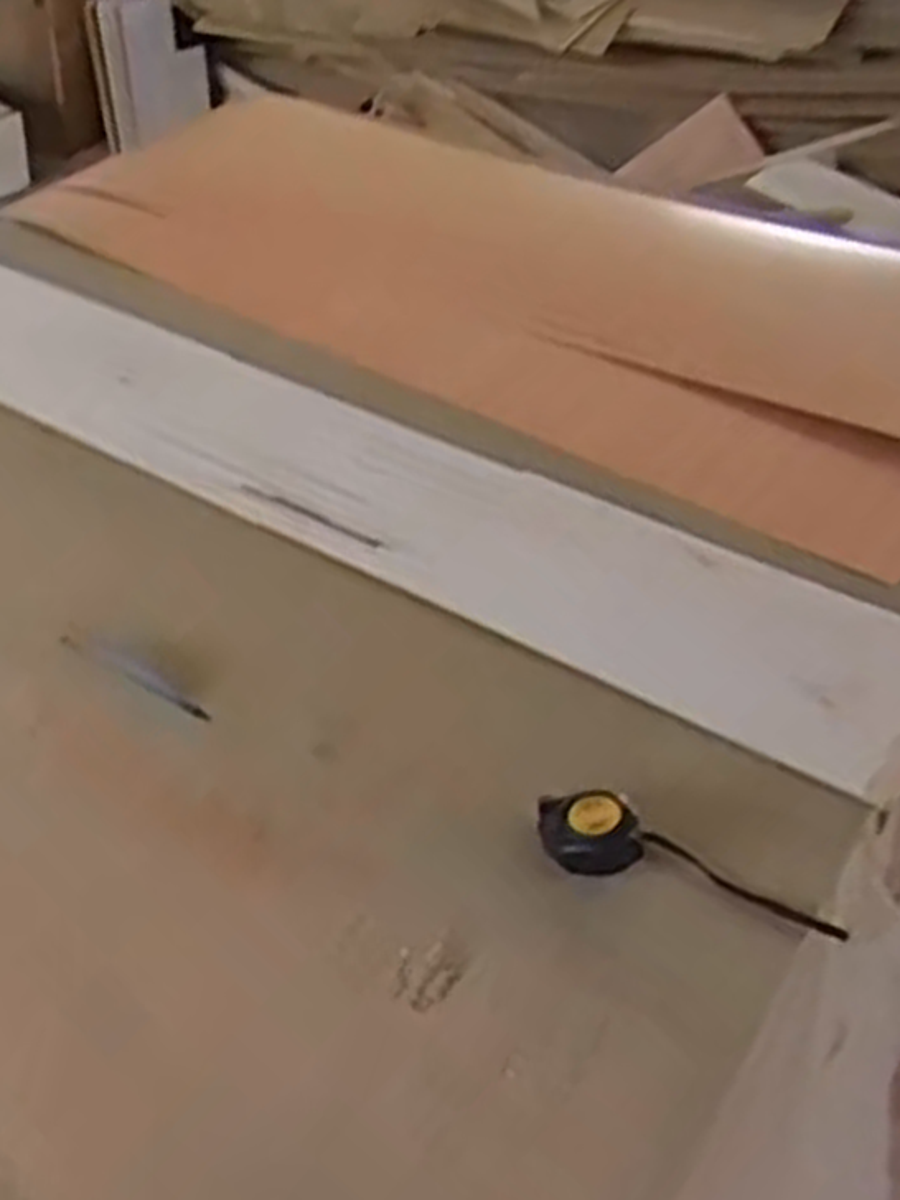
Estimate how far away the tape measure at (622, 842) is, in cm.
88.8
